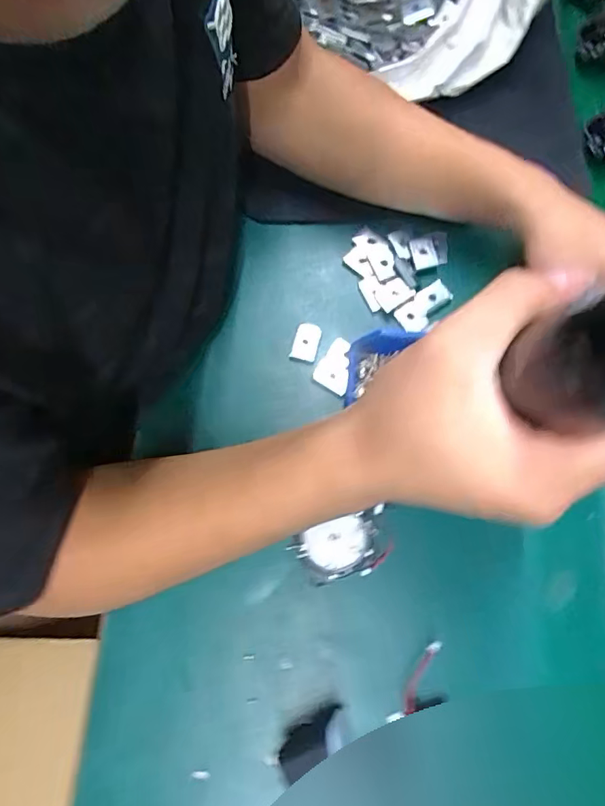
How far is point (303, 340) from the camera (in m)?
0.39
